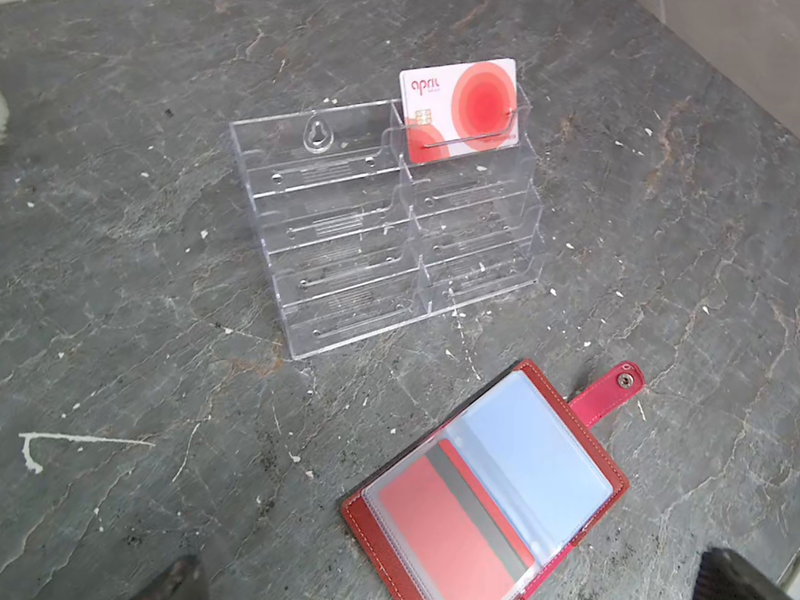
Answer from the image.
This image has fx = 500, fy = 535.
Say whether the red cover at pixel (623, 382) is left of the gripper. No
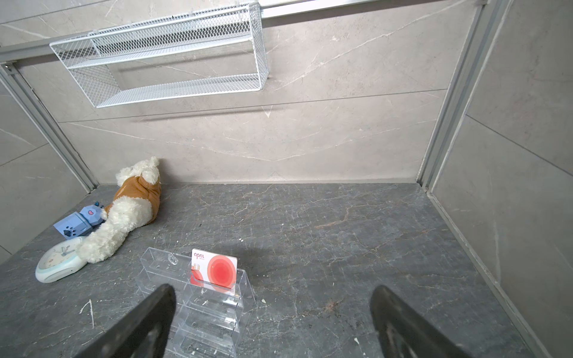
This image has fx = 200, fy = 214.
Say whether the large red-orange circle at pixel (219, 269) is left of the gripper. Yes
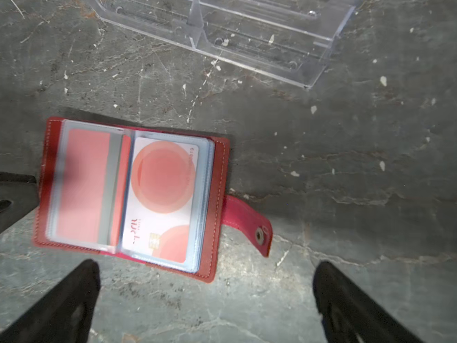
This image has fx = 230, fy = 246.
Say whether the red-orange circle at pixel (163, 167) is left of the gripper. Yes
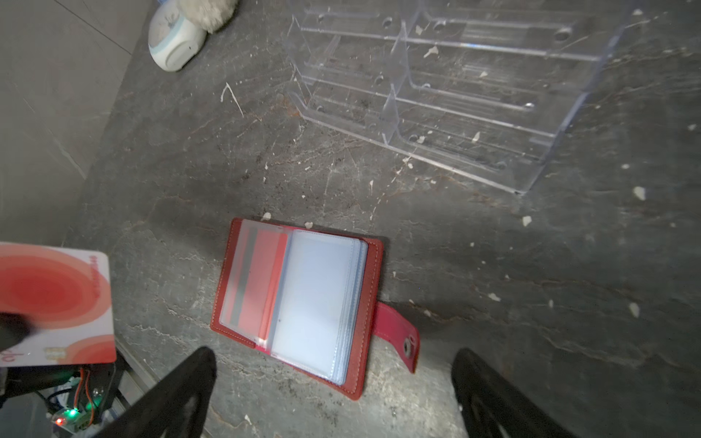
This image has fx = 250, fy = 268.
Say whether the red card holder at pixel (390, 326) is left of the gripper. No
